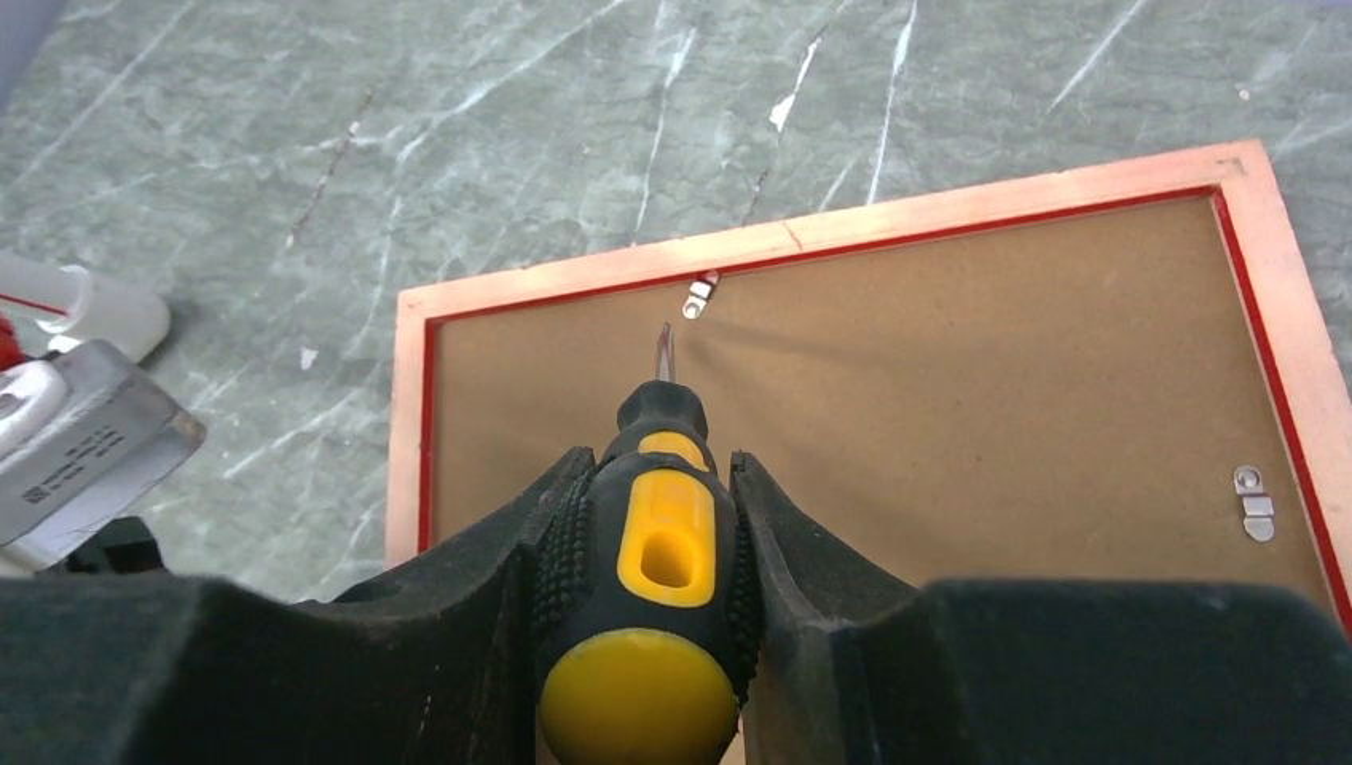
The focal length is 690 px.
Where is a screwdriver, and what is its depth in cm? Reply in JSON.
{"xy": [644, 604], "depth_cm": 8.8}
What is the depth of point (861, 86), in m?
0.295
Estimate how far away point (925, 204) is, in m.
0.256
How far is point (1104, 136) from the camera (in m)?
0.264
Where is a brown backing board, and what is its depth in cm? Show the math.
Location: (987, 389)
Edges: (433, 346), (1271, 404)
Apparent size = sqrt((1271 - 433)**2 + (404 - 346)**2) = 840 px
Real size ~ 31.3 cm
Depth = focal length * real size / apparent size = 690 * 31.3 / 840 = 25.7 cm
